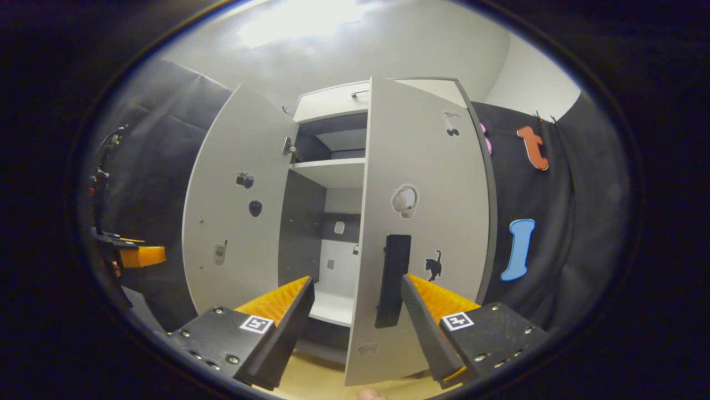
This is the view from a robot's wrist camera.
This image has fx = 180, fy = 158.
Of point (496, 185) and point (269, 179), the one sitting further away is point (496, 185).
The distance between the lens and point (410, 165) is 262mm.
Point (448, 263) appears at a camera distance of 260mm.
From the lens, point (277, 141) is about 404mm away.
